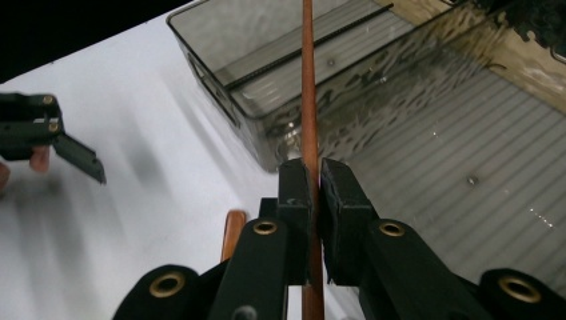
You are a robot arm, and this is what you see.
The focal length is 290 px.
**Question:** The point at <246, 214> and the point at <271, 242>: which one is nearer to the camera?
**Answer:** Closer: the point at <271, 242>

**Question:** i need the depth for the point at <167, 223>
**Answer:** Its depth is about 9.4 in.

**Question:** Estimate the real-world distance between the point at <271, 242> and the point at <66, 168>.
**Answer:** Roughly 11.8 in in a straight line.

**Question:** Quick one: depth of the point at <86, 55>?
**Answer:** Roughly 14.5 in from the viewpoint.

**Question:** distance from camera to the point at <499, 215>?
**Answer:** That's 8.3 in.

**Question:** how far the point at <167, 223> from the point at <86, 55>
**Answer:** It's about 10.9 in.

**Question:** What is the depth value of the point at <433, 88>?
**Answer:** Estimated at 9.9 in.

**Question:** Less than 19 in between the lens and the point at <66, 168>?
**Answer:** Yes.

